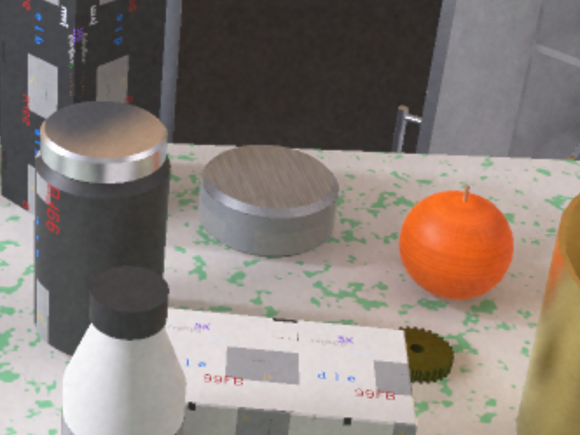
Looking at this photo, what's the depth of the gear at (427, 355) (millimeters)?
=> Approximately 696 mm.
Can you estimate how far the surface at (446, 23) is from the box at (292, 423) (millimeters)?
=> Approximately 840 mm.
Give an estimate of the distance between the gear at (427, 355) and the surface at (262, 367). (Unit: millimeters)
=> Approximately 150 mm.
